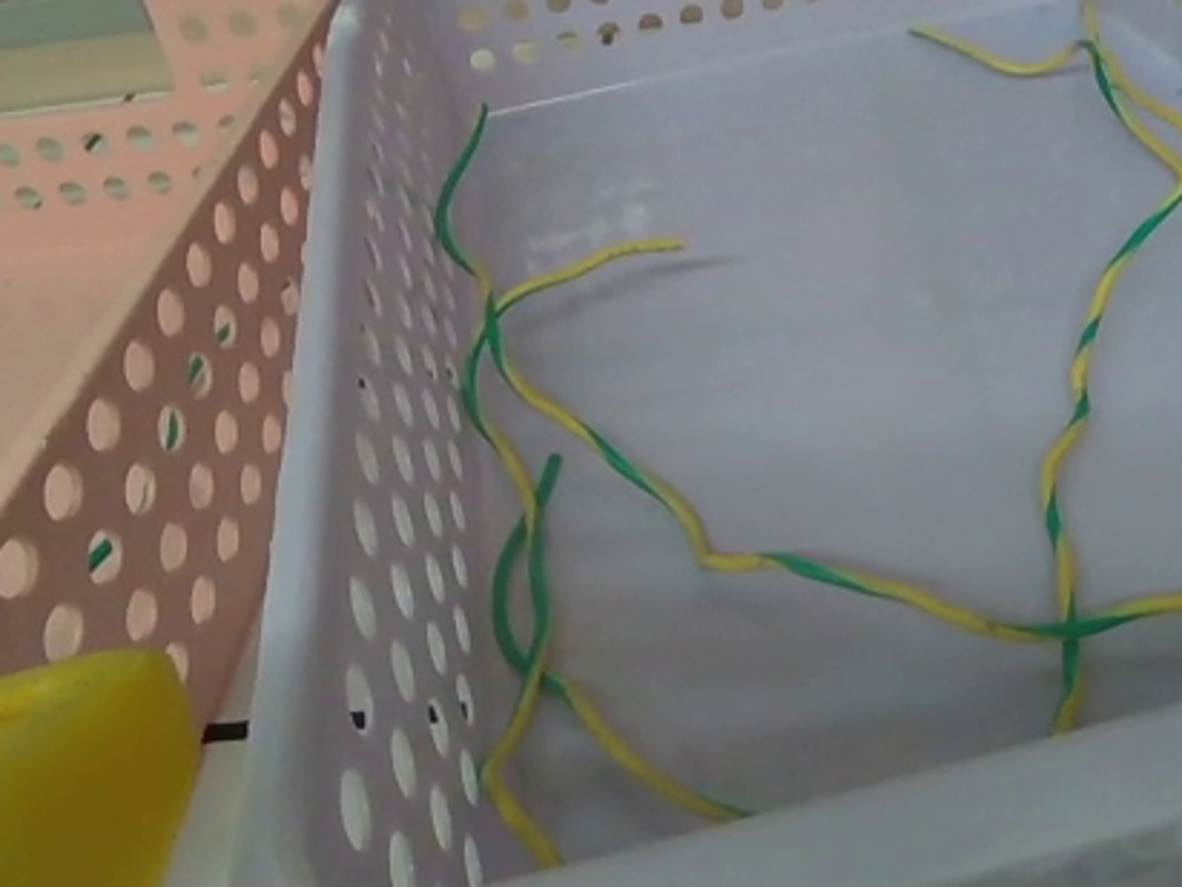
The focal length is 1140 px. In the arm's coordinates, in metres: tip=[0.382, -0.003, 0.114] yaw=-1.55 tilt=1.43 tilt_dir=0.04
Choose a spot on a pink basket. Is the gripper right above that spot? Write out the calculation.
Pink basket: at (53, 297)
Going straight down, the gripper lands at: (777, 871)
Gap right in the picture ≈ -0.217 m
Gap up in the picture ≈ 0.223 m
Picture right, in the arm's axes = (cos(yaw), sin(yaw)) = (cos(-1.55), sin(-1.55)) = (0.021, -1.000)
Picture up, in the arm's axes = (-sin(yaw), cos(yaw)) = (1.000, 0.021)
Move = gap right · picture right + gap up · picture up = -0.217 · (0.021, -1.000) + 0.223 · (1.000, 0.021) = (0.218, 0.222) m
Target = tip + move = (0.382, -0.003) + (0.218, 0.222) = (0.600, 0.219) m
Length of the move = √(0.218² + 0.222²) = 0.311 m
Lined up (within 0.02 m)? 0.311 ≥ 0.02, so no
